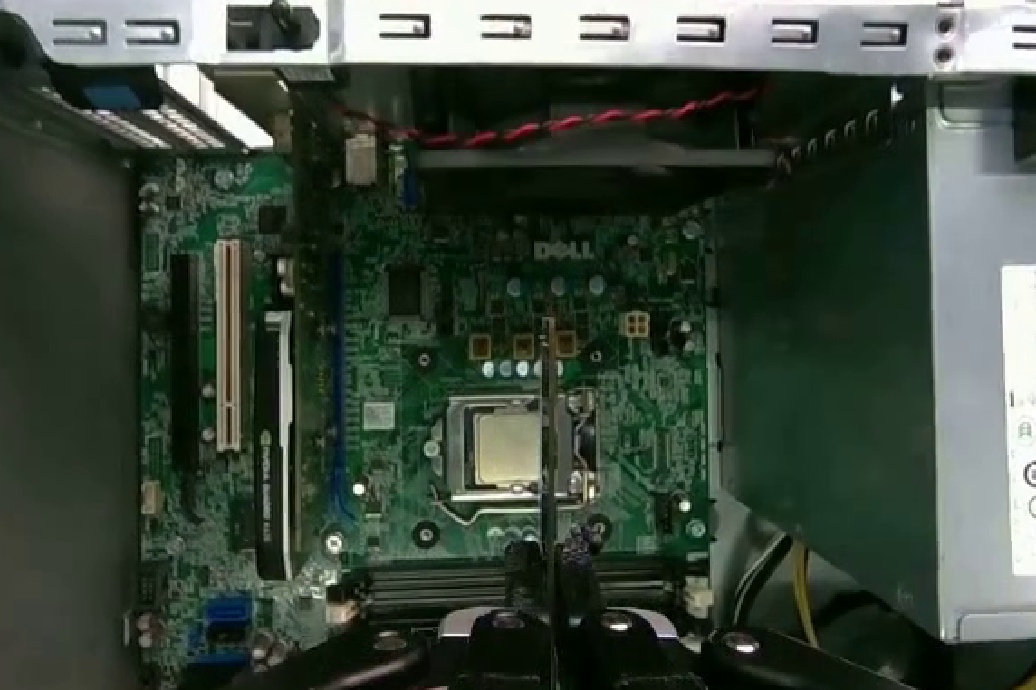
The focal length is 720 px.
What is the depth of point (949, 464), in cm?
17.9
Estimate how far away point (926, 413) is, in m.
0.18
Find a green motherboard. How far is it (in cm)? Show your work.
Pixel: (406, 316)
Opposite edges: (144, 419), (705, 410)
Apparent span = √((705 − 144)² + (419 − 410)²) = 561 px
Actual span ≈ 24.2 cm
Depth = focal length × actual span / apparent span = 720 × 24.2 / 561 = 31.1 cm
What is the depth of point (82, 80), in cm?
17.3
